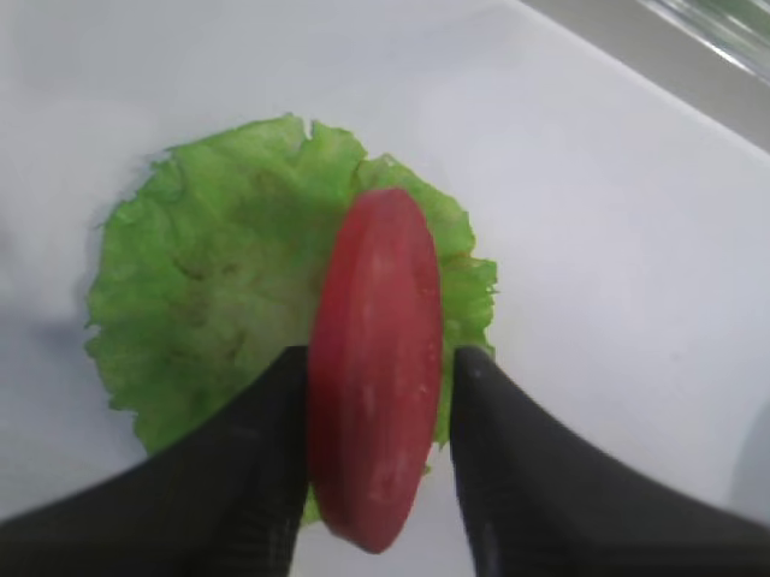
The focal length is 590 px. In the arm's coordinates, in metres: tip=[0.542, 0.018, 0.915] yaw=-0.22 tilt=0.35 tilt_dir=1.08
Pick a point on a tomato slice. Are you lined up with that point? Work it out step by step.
Tomato slice: at (375, 415)
Where the gripper would land: (386, 390)
Offset right in the image ≈ -0.003 m
Offset up in the image ≈ 0.000 m
Image right, in the arm's axes = (cos(yaw), sin(yaw)) = (cos(-0.22), sin(-0.22)) = (0.976, -0.218)
Image up, in the arm's axes = (-sin(yaw), cos(yaw)) = (0.218, 0.976)
Move = offset right * image right + offset up * image up = -0.003 * (0.976, -0.218) + 0.000 * (0.218, 0.976) = (-0.003, 0.001) m
Goal = tip + move = (0.542, 0.018) + (-0.003, 0.001) = (0.539, 0.019) m
Distance to move = sqrt((-0.003)^2 + 0.001^2) = 0.003 m
Lined up (within 0.02 m)? 0.003 < 0.02, so yes
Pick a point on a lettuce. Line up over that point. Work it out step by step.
Lettuce: at (206, 313)
Where the gripper would land: (386, 390)
Offset right in the image ≈ -0.046 m
Offset up in the image ≈ 0.010 m
Image right, in the arm's axes = (cos(yaw), sin(yaw)) = (cos(-0.22), sin(-0.22)) = (0.976, -0.218)
Image up, in the arm's axes = (-sin(yaw), cos(yaw)) = (0.218, 0.976)
Move = offset right * image right + offset up * image up = -0.046 * (0.976, -0.218) + 0.010 * (0.218, 0.976) = (-0.043, 0.020) m
Goal = tip + move = (0.542, 0.018) + (-0.043, 0.020) = (0.499, 0.038) m
Distance to move = sqrt((-0.043)^2 + 0.020^2) = 0.047 m
Lined up before the move (within 0.02 m)? 0.047 >= 0.02, so no
